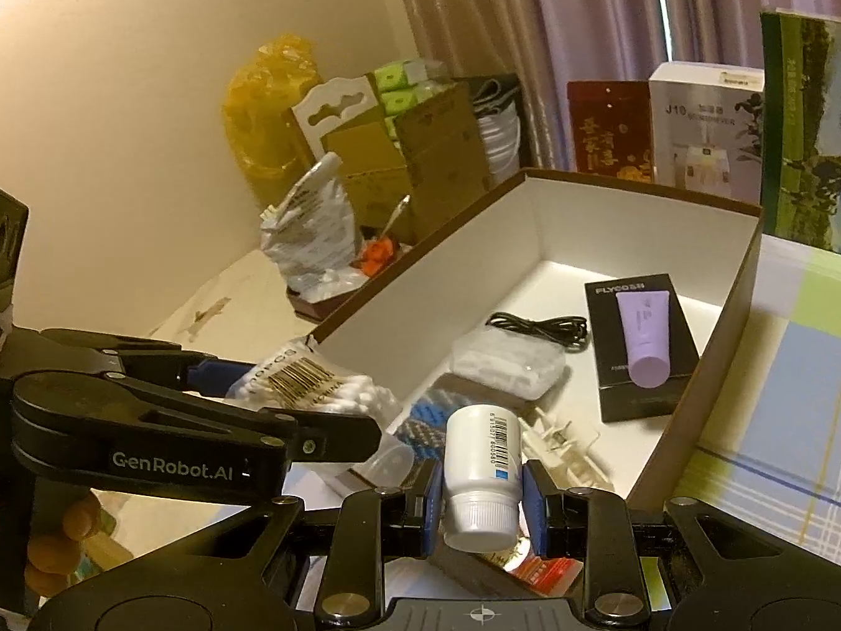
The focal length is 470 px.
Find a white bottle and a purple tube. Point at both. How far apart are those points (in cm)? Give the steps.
White bottle: pixel (484, 435), depth ≈ 13.5 cm
Purple tube: pixel (643, 308), depth ≈ 33.4 cm
Offset across the image ≈ 13.4 cm
Depth offset = 33.4 - 13.5 = 19.9 cm
Straight-line distance = √(offset across the image² + depth offset²) = √(13.4² + 19.9²) = 24.0 cm
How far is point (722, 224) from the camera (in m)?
0.34
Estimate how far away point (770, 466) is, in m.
0.28
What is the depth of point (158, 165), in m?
1.11
